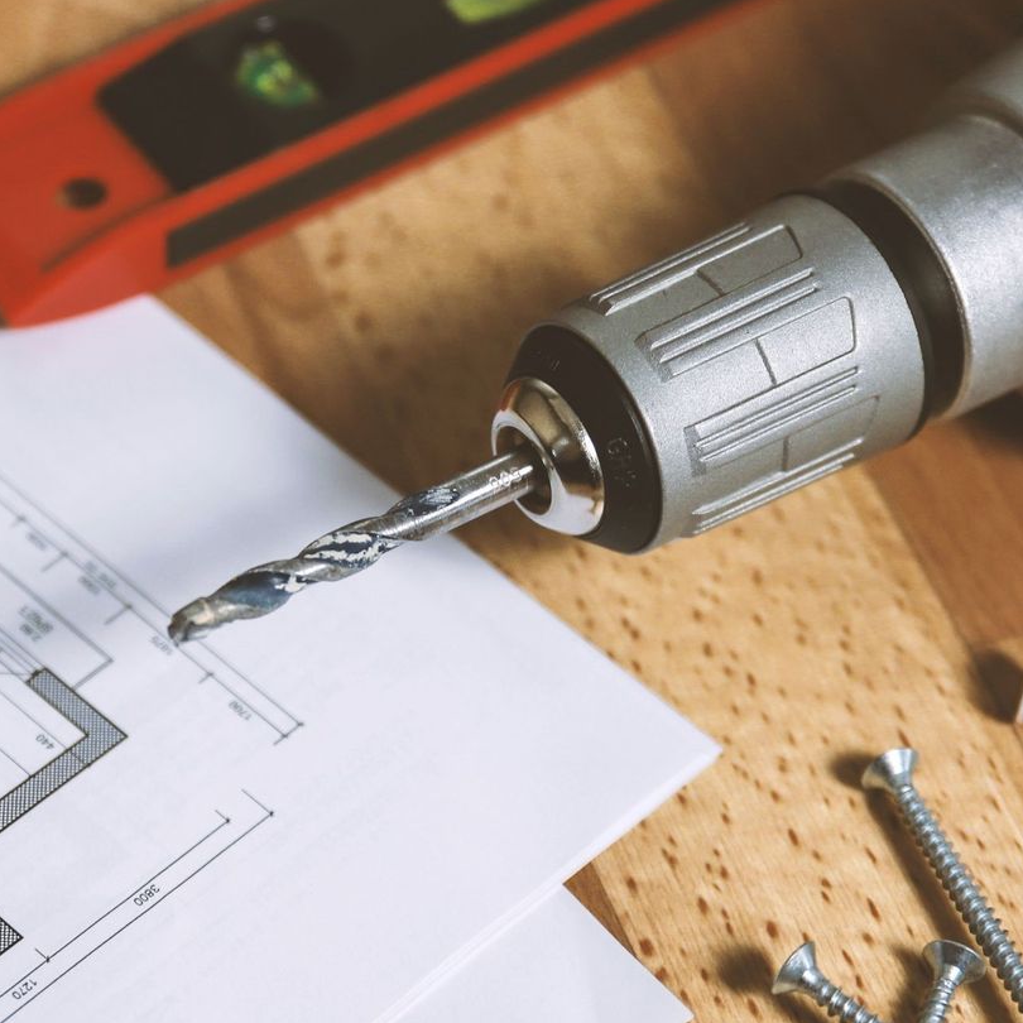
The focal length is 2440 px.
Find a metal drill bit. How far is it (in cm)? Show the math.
Pixel: (361, 542)
Opposite edges: (173, 629), (541, 464)
Size in pixels = √((541 − 173)² + (629 − 464)²) = 403 px
True size ≈ 5.4 cm
Depth = focal length × true size ÷ size in pixels = 2440 × 5.4 ÷ 403 = 32.7 cm
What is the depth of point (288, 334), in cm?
38.0
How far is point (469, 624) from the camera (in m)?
0.348
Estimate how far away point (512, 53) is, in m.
0.385
